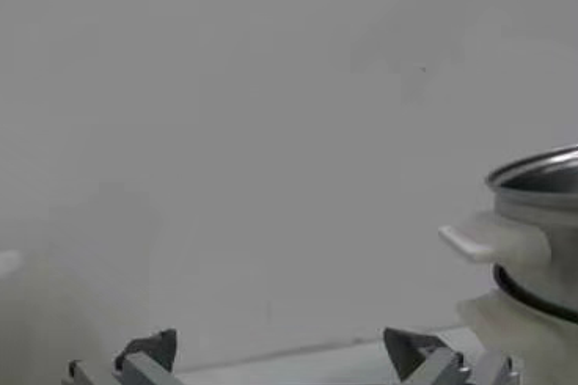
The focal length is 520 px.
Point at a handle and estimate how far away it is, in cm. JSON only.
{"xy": [492, 239], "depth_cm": 31.1}
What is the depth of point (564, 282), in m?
0.287
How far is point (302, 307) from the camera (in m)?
0.669
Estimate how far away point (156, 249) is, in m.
0.668
